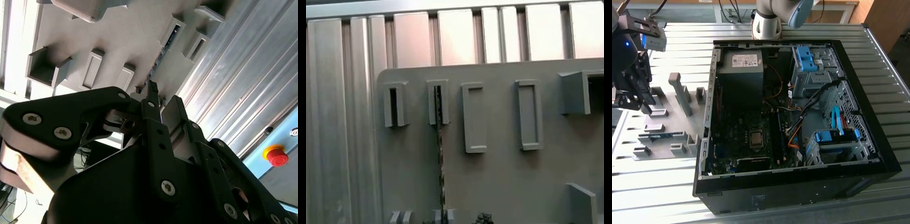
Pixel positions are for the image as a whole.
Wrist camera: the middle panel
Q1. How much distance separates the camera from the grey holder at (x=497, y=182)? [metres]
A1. 0.285 m.

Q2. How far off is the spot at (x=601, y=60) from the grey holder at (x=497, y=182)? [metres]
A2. 0.140 m.

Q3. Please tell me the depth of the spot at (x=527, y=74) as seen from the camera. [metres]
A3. 0.287 m.

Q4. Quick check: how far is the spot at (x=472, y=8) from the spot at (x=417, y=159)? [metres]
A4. 0.143 m.

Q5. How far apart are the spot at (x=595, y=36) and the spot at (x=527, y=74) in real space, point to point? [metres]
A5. 0.072 m.

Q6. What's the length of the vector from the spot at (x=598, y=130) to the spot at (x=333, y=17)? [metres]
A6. 0.256 m.

